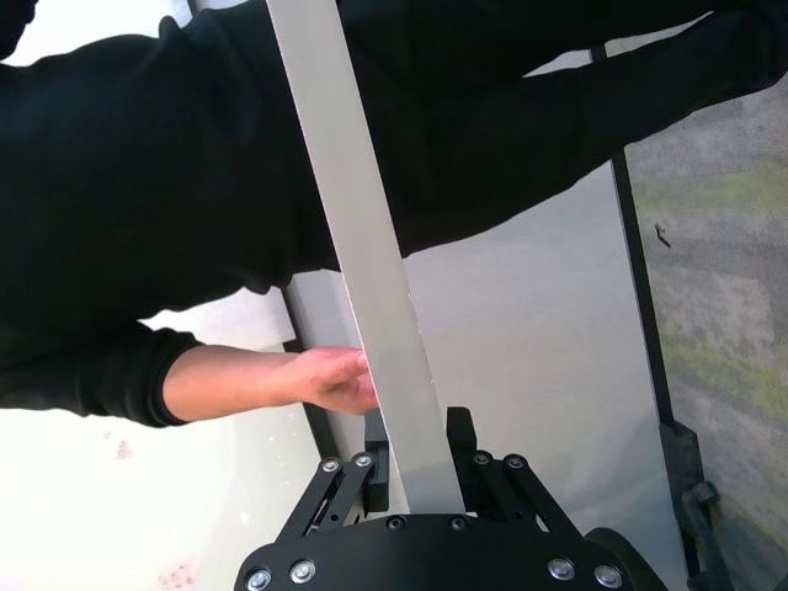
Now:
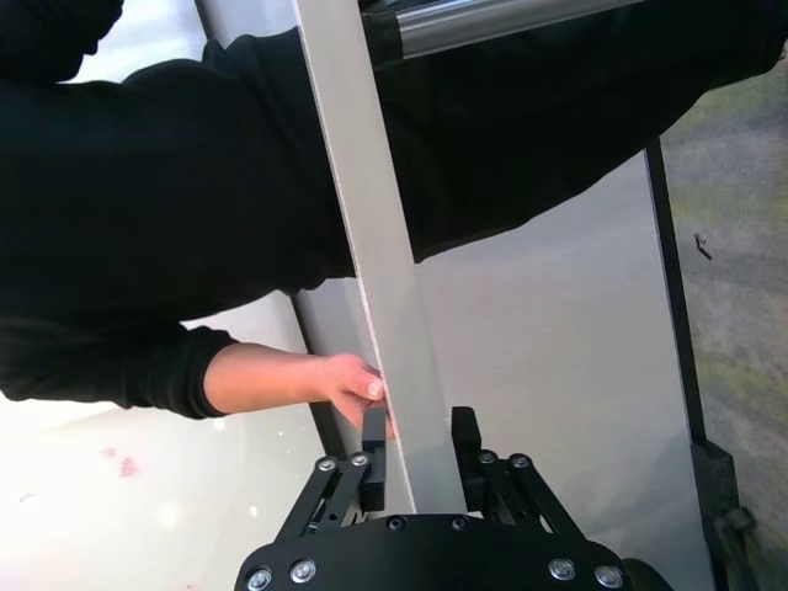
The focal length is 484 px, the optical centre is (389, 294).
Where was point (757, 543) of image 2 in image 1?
[721, 514]
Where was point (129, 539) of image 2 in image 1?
[124, 521]
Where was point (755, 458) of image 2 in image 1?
[715, 433]
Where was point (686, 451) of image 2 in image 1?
[655, 431]
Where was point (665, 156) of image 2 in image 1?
[627, 154]
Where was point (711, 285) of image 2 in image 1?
[671, 271]
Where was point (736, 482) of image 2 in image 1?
[701, 457]
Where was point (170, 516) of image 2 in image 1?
[164, 497]
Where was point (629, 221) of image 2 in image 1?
[596, 213]
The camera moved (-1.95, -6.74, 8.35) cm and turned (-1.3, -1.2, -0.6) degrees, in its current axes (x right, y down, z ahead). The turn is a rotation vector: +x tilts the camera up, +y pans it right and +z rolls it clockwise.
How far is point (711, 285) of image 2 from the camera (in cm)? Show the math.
Same point in image 1: (671, 271)
Lens distortion: small
With the camera's turn undone = (671, 271) rotated by (1.3, 1.2, 0.6) degrees = (685, 263)
Disparity in x = 685 − 711 = -26 px
Pixels from centre = 685 − 389 = 296 px
Depth = (focal length × move right − pixels from centre × move ahead) ÷ disparity = (484 × (-1.95) − 296 × 8.35) ÷ (-26) = (-943.8 − 2471.6) ÷ (-26) = -3415.4 ÷ (-26) = 131.4 cm
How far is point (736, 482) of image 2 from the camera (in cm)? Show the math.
Same point in image 1: (701, 457)
Lens distortion: small
With the camera's turn undone = (701, 457) rotated by (1.3, 1.2, 0.6) degrees = (711, 450)
Disparity in y = 450 − 482 = -32 px
Pixels from centre = 450 − 294 = 156 px
Depth = (focal length × move down − pixels from centre × move ahead) ÷ disparity = (484 × (-6.74) − 156 × 8.35) ÷ (-32) = (-3262.16 − 1302.6) ÷ (-32) = -4564.76 ÷ (-32) = 142.6 cm
